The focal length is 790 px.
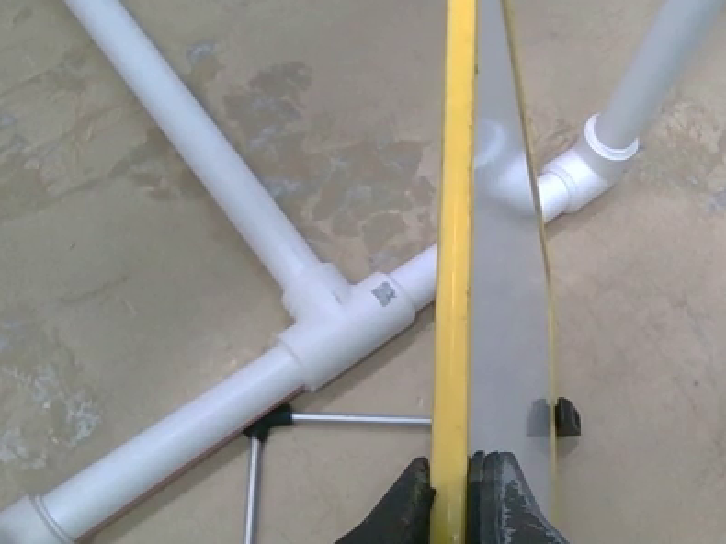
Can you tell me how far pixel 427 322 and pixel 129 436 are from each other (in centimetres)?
16.0

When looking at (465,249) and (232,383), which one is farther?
(232,383)

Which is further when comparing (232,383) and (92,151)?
(92,151)

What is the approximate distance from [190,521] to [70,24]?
29.5 centimetres

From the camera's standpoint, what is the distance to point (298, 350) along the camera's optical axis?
40.0 centimetres

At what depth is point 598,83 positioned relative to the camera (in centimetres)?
52.7

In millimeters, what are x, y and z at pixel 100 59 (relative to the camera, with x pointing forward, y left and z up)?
(493, 145, 119)

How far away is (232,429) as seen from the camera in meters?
0.395

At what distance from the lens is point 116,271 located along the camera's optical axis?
438mm

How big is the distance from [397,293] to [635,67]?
16.8cm

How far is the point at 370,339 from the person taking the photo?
0.410 metres

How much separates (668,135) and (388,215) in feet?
0.670

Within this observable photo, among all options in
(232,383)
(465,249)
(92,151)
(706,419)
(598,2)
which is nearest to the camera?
(465,249)

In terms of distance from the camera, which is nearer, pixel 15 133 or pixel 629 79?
pixel 629 79

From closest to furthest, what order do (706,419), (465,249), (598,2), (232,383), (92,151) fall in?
(465,249) → (232,383) → (706,419) → (92,151) → (598,2)

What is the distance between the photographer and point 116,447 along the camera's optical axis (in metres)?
0.399

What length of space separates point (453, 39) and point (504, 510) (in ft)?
0.309

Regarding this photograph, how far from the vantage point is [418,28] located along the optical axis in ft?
1.736

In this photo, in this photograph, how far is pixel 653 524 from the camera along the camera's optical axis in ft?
1.310

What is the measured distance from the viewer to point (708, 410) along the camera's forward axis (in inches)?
16.96

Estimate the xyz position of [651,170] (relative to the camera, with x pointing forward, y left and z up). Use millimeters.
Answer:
(500, -189, 68)

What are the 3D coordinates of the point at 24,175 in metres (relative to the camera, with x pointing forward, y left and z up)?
(0.456, 0.173, 0.049)

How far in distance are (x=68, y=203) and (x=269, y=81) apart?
0.438 ft
